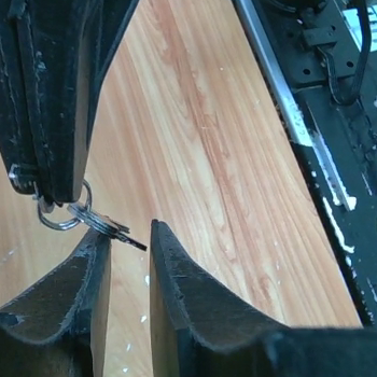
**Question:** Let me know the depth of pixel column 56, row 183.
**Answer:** 9.3 centimeters.

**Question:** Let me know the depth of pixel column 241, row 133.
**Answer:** 38.3 centimeters.

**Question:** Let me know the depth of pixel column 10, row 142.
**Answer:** 8.8 centimeters.

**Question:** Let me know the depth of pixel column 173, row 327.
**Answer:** 7.2 centimeters.

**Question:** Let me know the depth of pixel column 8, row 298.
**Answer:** 30.9 centimeters.

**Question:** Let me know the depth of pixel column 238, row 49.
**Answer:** 41.5 centimeters.

